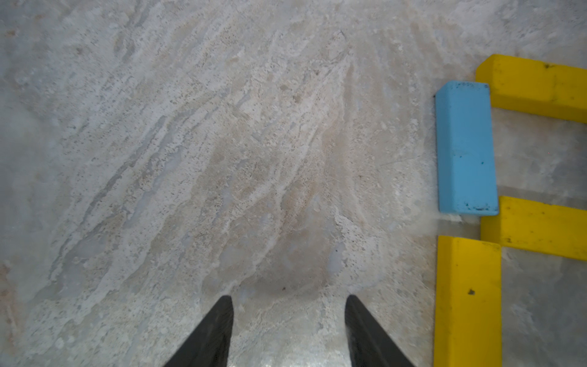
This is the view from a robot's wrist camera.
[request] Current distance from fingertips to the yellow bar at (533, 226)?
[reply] 6.3 in
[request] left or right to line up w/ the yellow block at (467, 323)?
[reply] right
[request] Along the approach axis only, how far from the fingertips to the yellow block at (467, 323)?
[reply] 0.5 in
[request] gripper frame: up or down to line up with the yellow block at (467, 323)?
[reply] down
